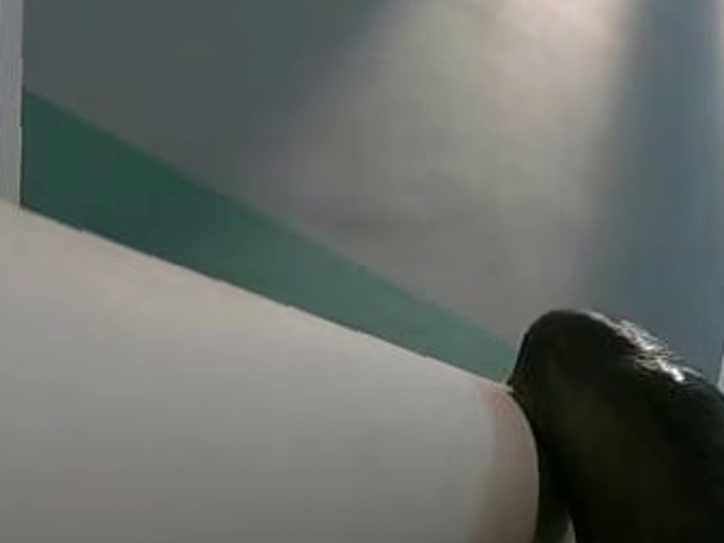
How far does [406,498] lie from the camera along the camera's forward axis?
2.74 inches

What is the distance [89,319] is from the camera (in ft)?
0.187

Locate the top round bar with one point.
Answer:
[33,470]

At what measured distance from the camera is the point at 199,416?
0.058 m

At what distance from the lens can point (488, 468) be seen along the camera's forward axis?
7.7 centimetres

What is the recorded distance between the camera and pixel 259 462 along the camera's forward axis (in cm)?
6.0

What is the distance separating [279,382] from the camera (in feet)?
0.212

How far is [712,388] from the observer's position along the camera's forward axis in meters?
0.079

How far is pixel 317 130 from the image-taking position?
836 mm
